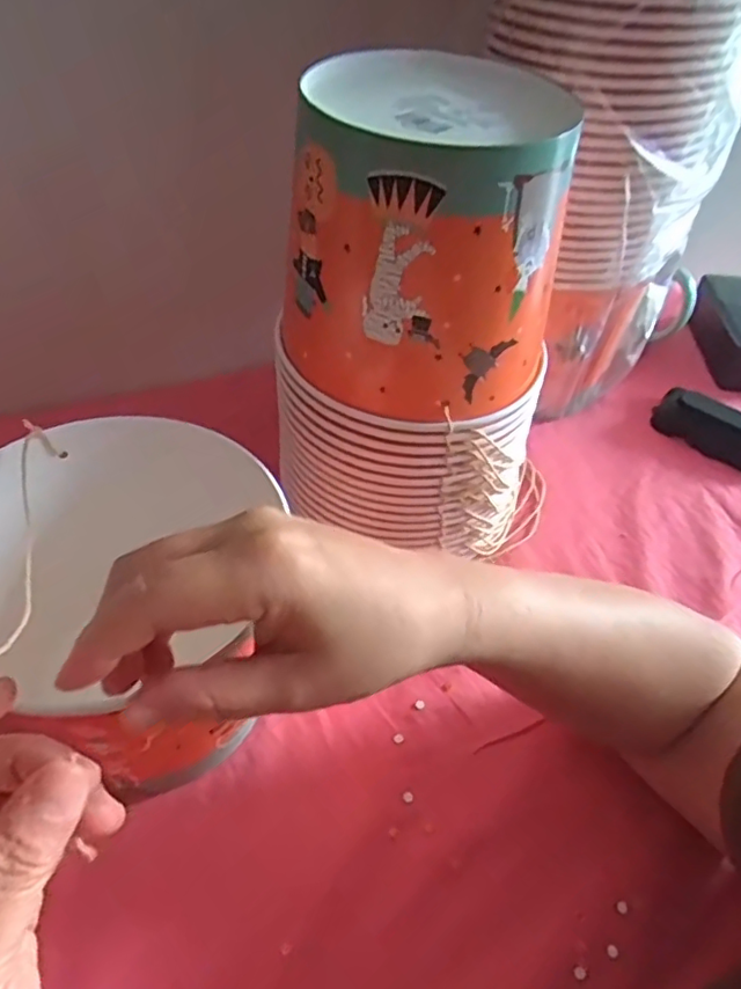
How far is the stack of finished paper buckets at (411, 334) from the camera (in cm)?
39.4
